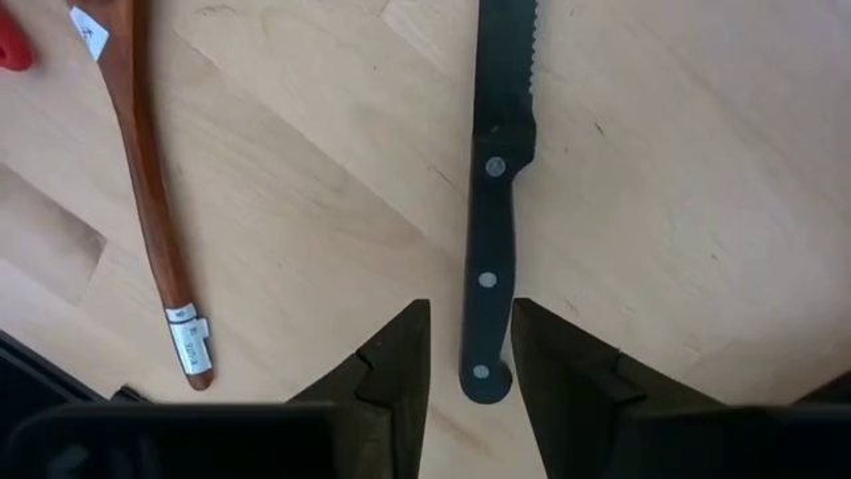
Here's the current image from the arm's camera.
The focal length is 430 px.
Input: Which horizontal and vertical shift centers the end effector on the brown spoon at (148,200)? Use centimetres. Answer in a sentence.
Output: Go 12 centimeters to the left and 1 centimeter up.
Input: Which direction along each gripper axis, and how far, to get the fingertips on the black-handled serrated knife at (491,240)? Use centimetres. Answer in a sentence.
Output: That's 1 centimeter to the right, 0 centimeters up and 5 centimeters forward.
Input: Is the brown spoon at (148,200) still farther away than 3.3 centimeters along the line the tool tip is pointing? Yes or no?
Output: yes
